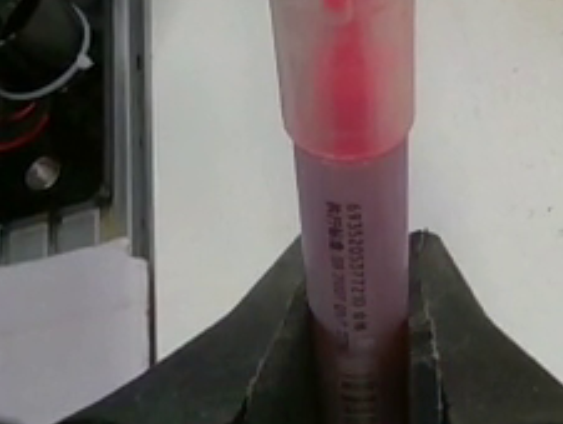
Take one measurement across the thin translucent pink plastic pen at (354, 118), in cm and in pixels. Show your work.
Physical span ≈ 1.1 cm
Edges: (285, 118), (412, 118)
Span in pixels = 412 − 285 = 127 px
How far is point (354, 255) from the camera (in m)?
0.099
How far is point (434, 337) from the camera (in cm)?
9.8
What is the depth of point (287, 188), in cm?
49.5
